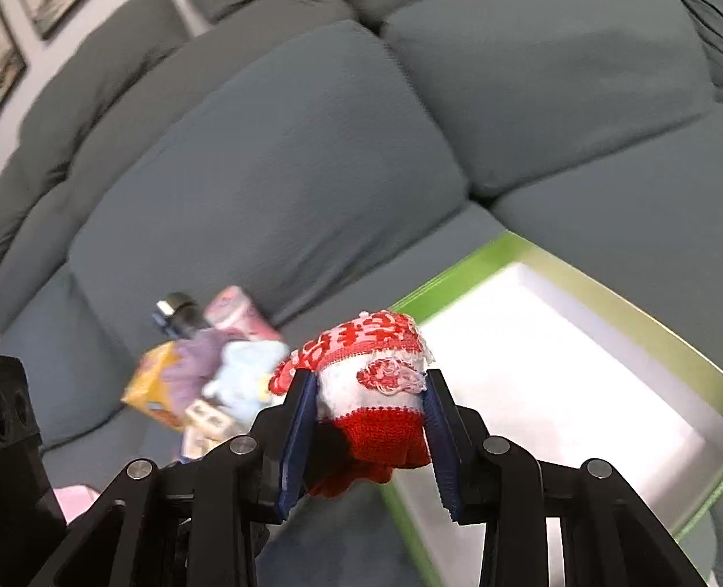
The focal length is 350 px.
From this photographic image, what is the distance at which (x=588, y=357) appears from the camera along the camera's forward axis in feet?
0.805

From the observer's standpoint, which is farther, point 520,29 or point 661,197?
point 520,29

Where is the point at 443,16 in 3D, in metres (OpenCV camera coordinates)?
(0.120, -0.405, 0.393)

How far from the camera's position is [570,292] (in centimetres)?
25.3

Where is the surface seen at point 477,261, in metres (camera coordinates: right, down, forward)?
(0.106, -0.029, 0.312)

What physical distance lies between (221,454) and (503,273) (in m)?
0.306

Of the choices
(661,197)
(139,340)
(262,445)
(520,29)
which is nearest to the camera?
(262,445)

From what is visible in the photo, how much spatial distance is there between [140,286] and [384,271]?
0.397 m

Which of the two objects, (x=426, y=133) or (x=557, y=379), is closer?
(x=557, y=379)

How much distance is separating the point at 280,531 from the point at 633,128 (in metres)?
0.723

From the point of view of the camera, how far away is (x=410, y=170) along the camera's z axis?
0.459 meters

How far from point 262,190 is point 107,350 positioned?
46.6 cm

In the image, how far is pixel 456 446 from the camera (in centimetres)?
7.9

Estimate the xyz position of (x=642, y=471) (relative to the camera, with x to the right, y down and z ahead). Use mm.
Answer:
(188, 122, 160)

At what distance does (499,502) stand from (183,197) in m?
0.519

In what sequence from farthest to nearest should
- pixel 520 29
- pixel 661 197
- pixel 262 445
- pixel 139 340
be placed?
pixel 139 340 > pixel 520 29 > pixel 661 197 > pixel 262 445

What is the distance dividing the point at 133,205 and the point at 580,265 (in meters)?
0.628

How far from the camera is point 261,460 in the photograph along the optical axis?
2.88 inches

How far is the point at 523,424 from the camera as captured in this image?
23.7cm

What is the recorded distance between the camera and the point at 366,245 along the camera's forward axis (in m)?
0.485

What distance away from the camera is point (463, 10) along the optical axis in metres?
0.386

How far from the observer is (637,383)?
0.203 meters

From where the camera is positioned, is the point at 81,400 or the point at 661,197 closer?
the point at 661,197
